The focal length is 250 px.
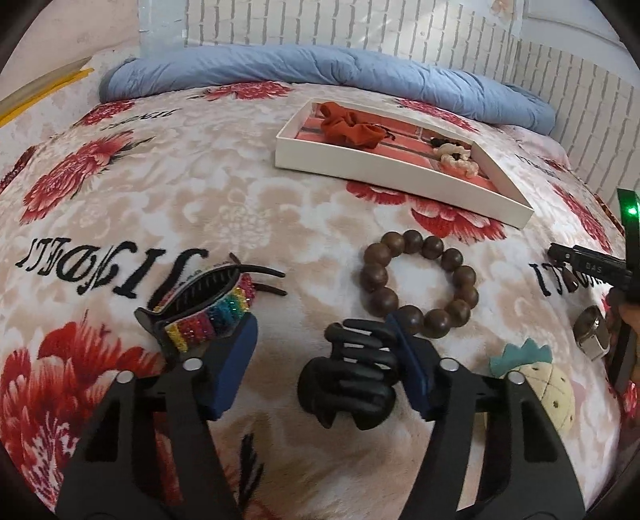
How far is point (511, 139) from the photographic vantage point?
683 millimetres

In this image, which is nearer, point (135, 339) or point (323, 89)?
point (135, 339)

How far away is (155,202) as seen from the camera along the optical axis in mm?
198

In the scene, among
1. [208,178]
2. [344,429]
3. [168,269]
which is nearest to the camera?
[344,429]

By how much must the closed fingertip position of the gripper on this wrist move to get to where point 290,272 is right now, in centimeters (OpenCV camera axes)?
(-1.9, -2.3, 3.5)

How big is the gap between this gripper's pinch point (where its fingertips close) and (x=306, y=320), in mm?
13

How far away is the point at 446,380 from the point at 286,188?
210mm

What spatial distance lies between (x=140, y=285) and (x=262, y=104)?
0.452 m

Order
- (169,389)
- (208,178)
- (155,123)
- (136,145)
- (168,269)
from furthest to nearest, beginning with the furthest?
(155,123), (136,145), (208,178), (168,269), (169,389)

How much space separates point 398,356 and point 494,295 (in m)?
0.138

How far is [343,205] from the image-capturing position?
22.4cm

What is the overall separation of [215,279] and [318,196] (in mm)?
131

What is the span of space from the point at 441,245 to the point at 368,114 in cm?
32.7

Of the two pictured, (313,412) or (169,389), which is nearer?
(169,389)

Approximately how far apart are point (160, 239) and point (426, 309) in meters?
0.208

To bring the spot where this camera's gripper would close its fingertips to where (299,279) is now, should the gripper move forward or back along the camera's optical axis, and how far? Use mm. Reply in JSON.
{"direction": "forward", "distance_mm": 32}

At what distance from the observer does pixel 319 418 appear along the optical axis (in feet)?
0.307

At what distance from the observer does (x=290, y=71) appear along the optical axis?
2.114ft

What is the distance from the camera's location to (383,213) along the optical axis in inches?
8.86

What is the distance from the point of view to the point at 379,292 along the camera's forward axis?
0.149 metres

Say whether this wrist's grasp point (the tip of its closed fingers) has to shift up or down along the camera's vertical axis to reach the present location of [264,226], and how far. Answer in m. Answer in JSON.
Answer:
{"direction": "up", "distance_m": 0.058}

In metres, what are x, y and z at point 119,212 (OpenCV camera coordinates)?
(-0.200, -0.042, 0.184)

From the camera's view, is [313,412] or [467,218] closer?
[313,412]

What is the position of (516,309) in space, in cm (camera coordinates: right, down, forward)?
(16.9, 4.7, 16.0)

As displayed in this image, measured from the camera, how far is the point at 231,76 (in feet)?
2.041

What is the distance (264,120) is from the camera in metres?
0.363

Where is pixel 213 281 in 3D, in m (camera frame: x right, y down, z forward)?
(-0.061, 0.015, 0.133)
